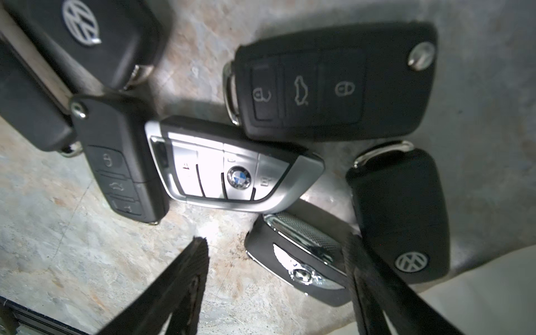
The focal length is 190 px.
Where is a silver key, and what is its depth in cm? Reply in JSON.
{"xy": [232, 174], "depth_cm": 8.4}
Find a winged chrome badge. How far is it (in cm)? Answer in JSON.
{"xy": [302, 274], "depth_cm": 9.9}
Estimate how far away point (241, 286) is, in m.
0.131
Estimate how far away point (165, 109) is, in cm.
9.2
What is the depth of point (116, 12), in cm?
6.5
